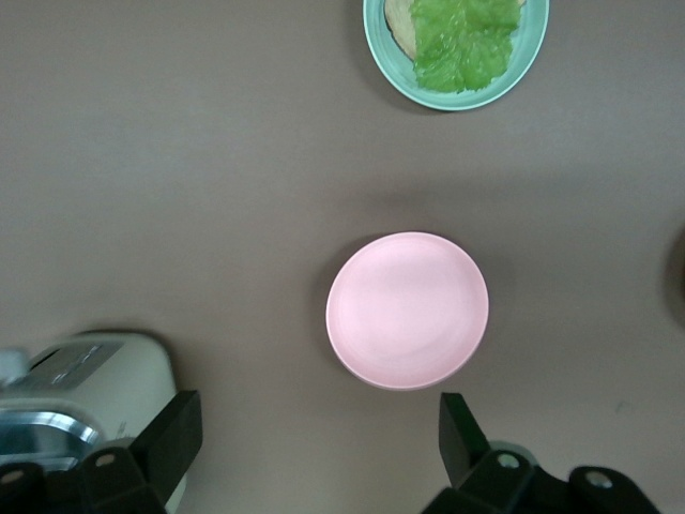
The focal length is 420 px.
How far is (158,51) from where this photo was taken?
0.441m

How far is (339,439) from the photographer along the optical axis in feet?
1.858

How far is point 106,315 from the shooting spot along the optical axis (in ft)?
1.651

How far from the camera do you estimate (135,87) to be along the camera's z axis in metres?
0.448

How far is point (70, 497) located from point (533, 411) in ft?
1.971

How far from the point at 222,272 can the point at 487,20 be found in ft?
1.324

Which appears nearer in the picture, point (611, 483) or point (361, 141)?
point (611, 483)

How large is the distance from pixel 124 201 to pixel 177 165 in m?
0.075

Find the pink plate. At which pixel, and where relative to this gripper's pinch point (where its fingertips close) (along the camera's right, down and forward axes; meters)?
[409, 311], offset (0.091, 0.000, 0.363)

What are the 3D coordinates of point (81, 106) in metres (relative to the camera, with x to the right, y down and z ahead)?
(-0.288, -0.169, 0.448)

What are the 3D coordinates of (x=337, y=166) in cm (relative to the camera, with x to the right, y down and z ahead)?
(-1.0, -11.0, 48.2)

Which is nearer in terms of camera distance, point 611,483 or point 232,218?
point 611,483

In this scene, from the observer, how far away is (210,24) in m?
0.439

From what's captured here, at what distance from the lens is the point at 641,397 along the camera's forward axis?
0.584 metres

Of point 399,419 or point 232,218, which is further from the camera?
point 399,419

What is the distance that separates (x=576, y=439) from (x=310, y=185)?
52.0 cm

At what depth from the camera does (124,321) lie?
507 millimetres

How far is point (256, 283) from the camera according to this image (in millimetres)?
508
